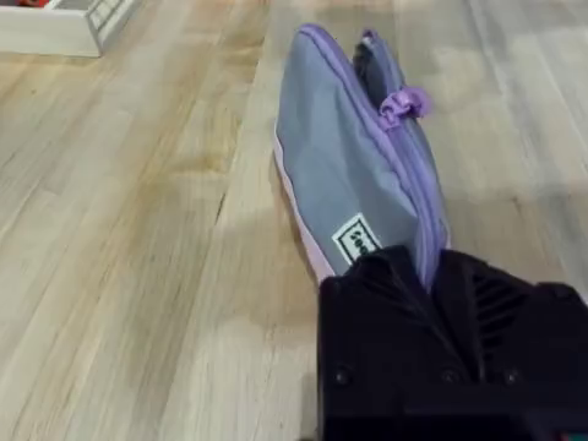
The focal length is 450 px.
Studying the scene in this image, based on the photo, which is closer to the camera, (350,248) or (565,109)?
(350,248)

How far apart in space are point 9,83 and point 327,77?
1.104 feet

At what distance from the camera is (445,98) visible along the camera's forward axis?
396mm

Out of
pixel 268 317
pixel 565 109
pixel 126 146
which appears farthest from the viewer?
pixel 565 109

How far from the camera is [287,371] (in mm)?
239

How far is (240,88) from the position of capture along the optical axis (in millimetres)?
408

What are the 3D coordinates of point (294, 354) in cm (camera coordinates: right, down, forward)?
(0.0, 7.4, 24.6)

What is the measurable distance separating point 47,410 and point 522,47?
0.502 meters

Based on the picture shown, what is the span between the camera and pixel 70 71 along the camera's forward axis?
42.9cm

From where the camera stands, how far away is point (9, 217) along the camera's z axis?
313mm

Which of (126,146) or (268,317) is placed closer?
(268,317)

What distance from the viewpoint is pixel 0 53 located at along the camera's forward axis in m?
0.450

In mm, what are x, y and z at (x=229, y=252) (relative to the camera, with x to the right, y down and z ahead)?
(-42, 21, 291)

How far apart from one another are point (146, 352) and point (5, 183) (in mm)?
185

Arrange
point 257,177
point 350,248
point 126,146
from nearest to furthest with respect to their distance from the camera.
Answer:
point 350,248 < point 257,177 < point 126,146

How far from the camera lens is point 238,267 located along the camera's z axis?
283mm

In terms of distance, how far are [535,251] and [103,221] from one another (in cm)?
29.0

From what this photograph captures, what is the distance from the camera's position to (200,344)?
0.251 meters

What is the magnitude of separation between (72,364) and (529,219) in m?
0.300

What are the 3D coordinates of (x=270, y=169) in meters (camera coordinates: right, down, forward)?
(-0.018, -0.039, 0.340)

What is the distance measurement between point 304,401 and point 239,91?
27.9cm

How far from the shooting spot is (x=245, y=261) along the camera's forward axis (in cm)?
28.6

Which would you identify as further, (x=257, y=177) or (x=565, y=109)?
(x=565, y=109)
